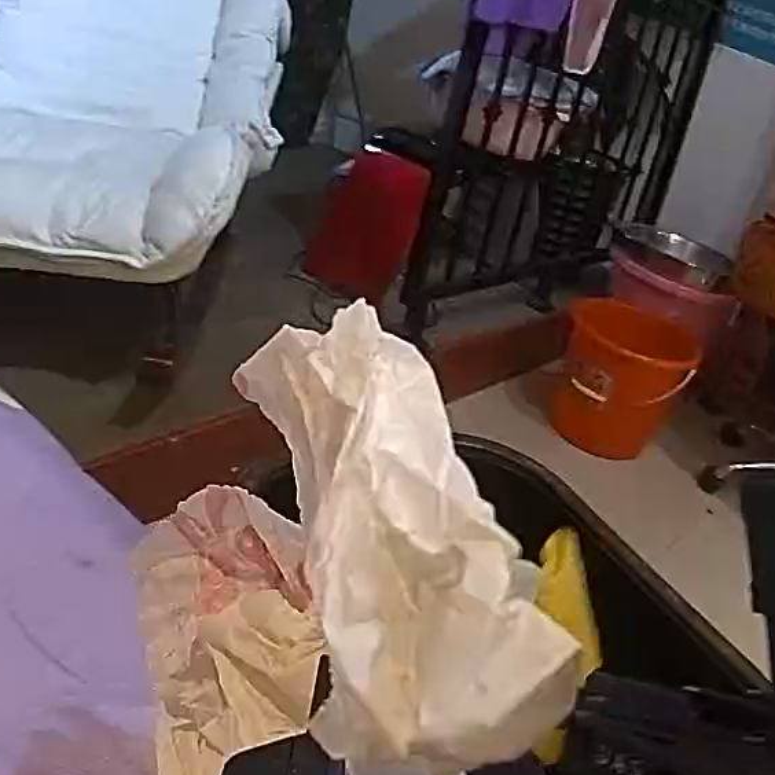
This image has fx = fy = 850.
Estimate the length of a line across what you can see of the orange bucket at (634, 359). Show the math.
Real span ≈ 23.4 cm
Opposite edges: (566, 363), (673, 399)
Span in the image = √((673 - 566)² + (399 - 363)²) = 113 px
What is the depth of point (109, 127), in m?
1.453
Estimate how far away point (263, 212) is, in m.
2.173
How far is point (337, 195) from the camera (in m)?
1.819
